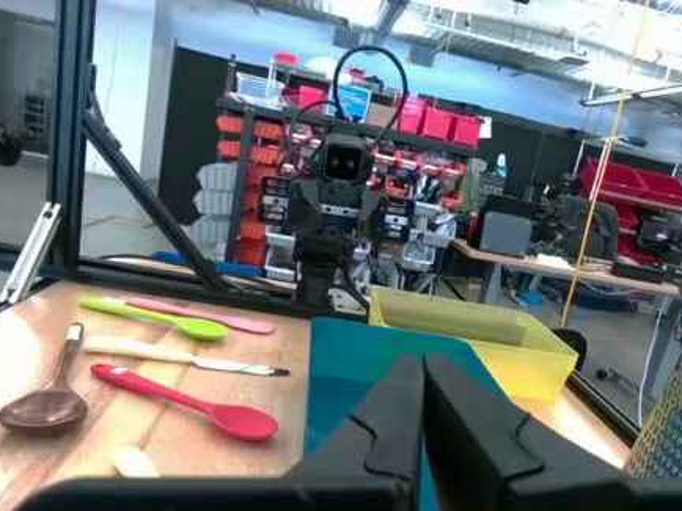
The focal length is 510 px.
Query: If a cursor moved straight across the picture from right to left, would it pass the wooden spoon near 46,411 before the red spoon near 245,423?
A: yes B: no
Result: B
Query: Is the wooden spoon near 46,411's center x pixel coordinate greater than the red spoon near 245,423's?
A: yes B: no
Result: B
